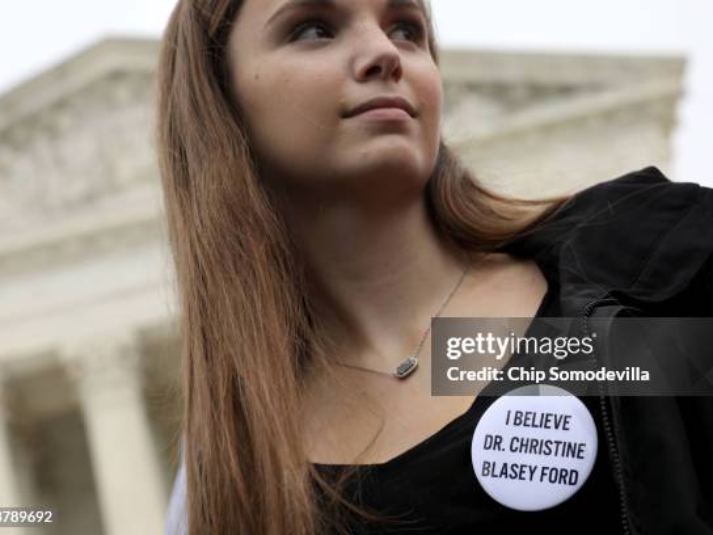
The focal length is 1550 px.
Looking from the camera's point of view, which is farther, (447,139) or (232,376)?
(447,139)

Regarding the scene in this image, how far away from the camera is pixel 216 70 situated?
2747mm

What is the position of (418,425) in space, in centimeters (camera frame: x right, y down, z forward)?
(10, 24, 239)

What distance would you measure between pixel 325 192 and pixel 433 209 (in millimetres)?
234

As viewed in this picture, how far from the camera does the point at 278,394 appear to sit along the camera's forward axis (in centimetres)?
246

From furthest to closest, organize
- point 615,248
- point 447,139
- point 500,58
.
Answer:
point 500,58, point 447,139, point 615,248

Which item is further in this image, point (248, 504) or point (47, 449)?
point (47, 449)

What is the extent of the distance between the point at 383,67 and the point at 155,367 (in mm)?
27064

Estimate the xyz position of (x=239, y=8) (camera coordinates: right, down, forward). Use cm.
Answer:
(-20, -45, 269)

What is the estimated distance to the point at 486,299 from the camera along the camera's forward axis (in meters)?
2.51

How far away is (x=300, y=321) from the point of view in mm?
2643

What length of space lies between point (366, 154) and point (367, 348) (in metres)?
0.36

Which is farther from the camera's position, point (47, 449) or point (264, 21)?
point (47, 449)

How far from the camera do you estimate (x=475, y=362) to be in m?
2.38

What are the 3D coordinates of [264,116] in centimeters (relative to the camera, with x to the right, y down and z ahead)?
(-16, -26, 262)

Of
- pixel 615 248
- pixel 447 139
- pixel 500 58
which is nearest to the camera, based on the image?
pixel 615 248

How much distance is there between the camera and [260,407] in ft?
7.93

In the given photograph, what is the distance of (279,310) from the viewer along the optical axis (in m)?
2.61

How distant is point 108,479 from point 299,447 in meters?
25.4

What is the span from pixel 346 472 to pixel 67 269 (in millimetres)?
27060

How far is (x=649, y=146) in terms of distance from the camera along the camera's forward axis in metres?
27.9

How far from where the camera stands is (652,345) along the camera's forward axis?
2.21 m

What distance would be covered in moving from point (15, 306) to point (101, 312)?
167 cm
